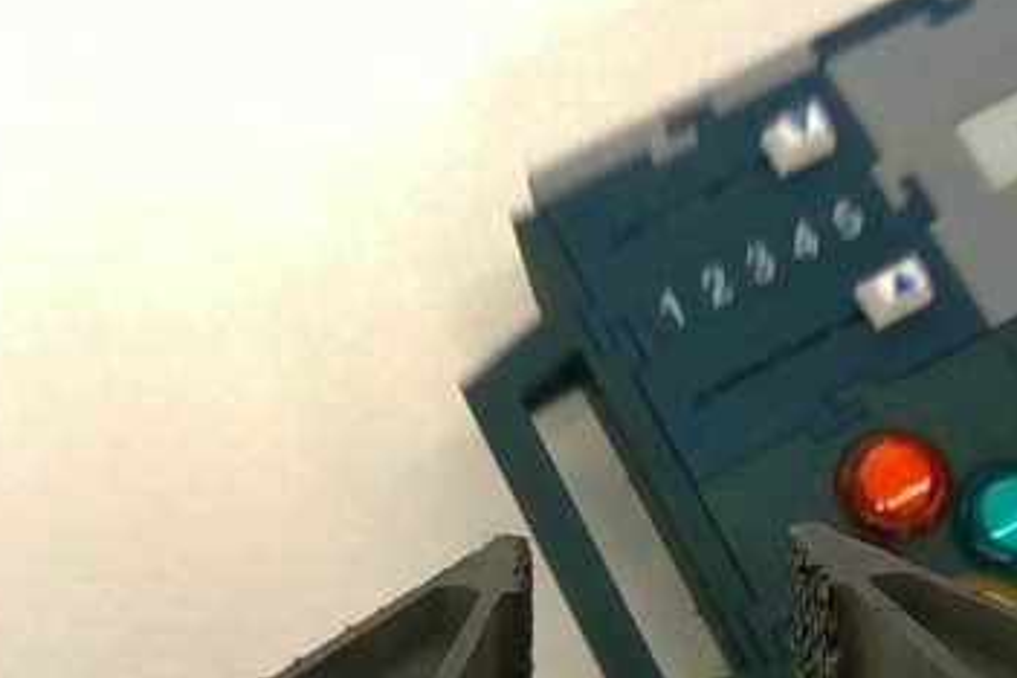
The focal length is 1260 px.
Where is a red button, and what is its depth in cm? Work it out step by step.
Pixel: (893, 473)
Edge pixels: (838, 486), (948, 486)
Size in the image = 948 - 838 = 110 px
Actual size: about 3.0 cm
Depth = focal length * actual size / size in the image = 1260 * 3.0 / 110 = 34.4 cm
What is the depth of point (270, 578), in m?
0.45
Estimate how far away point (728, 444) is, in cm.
36.4
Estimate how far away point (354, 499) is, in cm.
45.8
